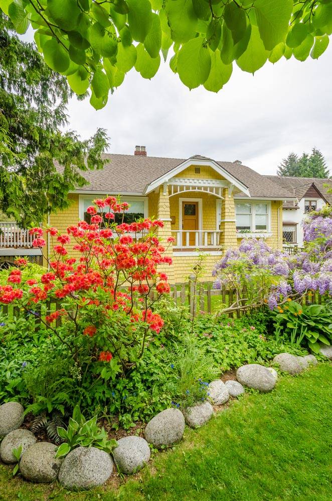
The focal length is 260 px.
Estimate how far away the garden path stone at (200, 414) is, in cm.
274.2
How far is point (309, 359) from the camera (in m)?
3.957
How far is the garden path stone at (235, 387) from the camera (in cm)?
321.3
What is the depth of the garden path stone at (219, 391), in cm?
306.8
